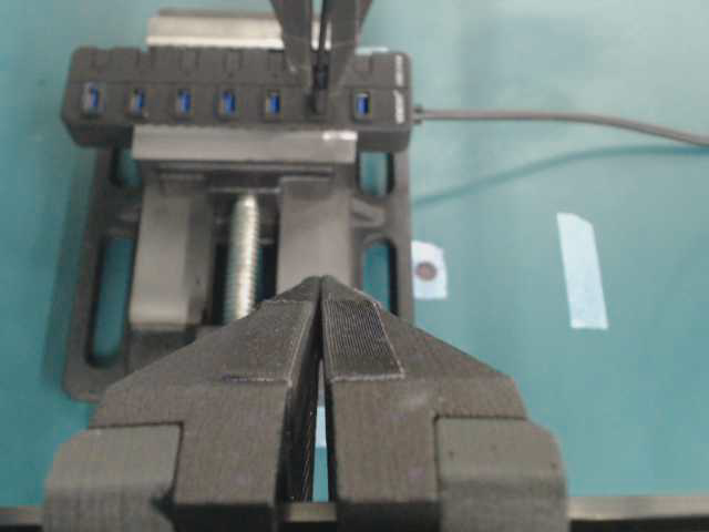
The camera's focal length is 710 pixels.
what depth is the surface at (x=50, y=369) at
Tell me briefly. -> Around 32.5 cm.
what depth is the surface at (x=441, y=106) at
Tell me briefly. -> Around 39.5 cm.
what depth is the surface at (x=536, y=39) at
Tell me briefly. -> Around 41.8 cm.
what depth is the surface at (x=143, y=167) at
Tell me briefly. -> Around 31.8 cm.
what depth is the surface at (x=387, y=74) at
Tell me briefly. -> Around 33.1 cm.
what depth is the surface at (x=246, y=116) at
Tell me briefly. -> Around 31.9 cm.
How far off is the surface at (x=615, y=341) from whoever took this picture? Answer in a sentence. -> It's roughly 34.2 cm from the lens.
